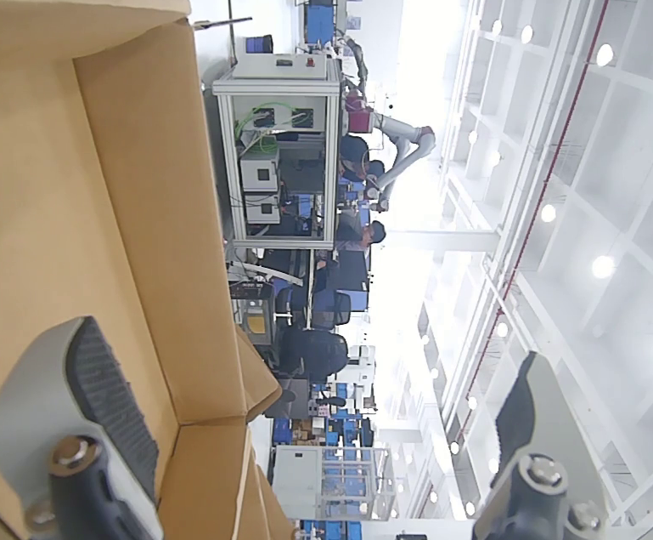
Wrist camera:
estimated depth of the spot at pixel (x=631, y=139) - 292 cm
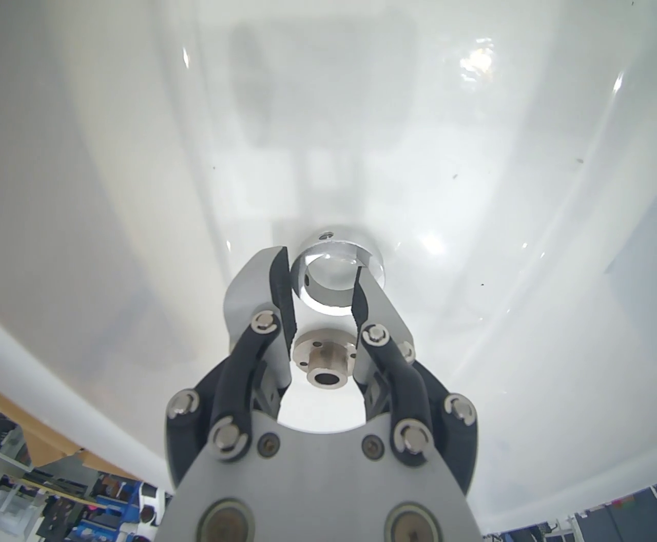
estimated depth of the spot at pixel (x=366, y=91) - 9 cm
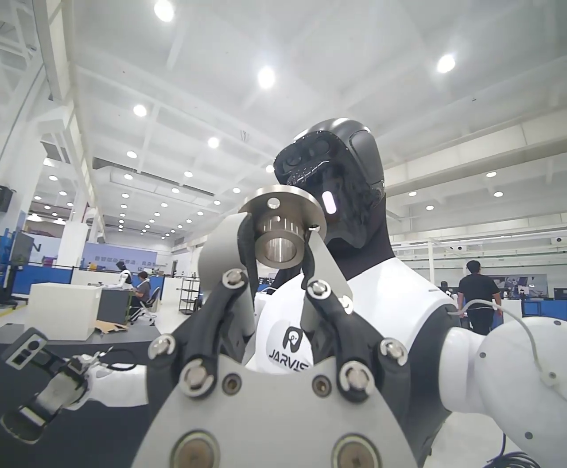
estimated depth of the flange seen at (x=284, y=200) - 12 cm
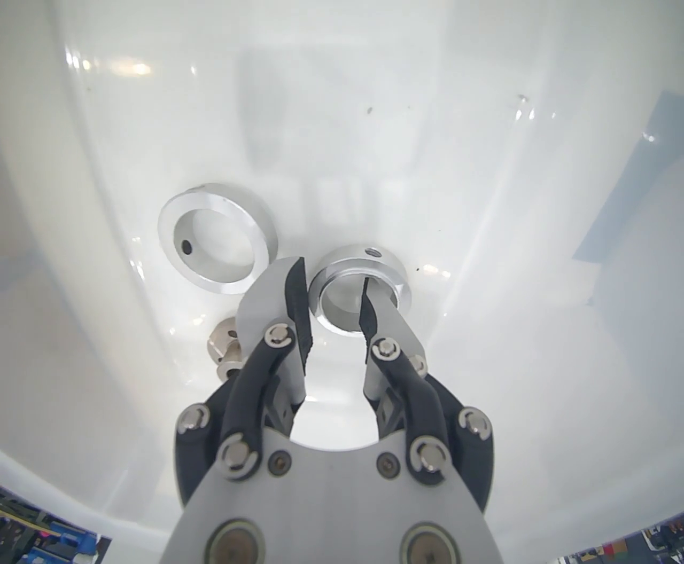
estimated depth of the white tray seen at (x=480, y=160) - 10 cm
